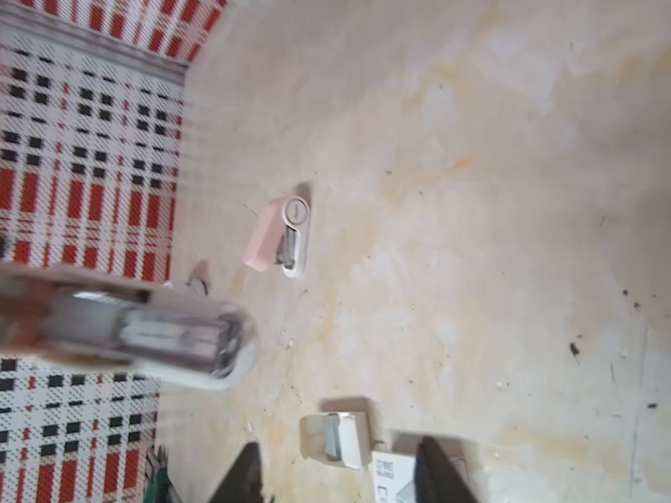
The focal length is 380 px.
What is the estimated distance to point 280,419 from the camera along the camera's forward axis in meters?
0.345

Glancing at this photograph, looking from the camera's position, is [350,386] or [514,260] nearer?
[514,260]

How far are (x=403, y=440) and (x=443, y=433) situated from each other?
32 mm

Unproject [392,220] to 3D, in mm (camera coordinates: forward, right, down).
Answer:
(251, 37, -19)

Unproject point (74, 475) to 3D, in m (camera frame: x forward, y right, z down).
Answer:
(0.694, -0.476, 0.382)

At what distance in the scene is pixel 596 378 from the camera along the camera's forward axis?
5.87 inches

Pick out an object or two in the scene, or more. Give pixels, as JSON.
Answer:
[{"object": "pink plastic stapler", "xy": [161, 330]}]

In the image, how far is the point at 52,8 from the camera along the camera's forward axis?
68.4 centimetres

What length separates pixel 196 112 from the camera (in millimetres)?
691

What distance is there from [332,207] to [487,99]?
0.466ft

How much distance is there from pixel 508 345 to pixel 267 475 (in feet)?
0.900

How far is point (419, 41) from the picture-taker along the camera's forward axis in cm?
24.5

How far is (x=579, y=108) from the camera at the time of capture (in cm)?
16.3

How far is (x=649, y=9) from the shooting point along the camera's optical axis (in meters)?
0.146

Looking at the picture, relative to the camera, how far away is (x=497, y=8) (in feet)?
0.658

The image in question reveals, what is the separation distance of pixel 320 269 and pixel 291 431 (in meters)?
0.133

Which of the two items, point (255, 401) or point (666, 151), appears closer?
point (666, 151)

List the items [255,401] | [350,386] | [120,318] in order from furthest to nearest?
[255,401] > [350,386] > [120,318]
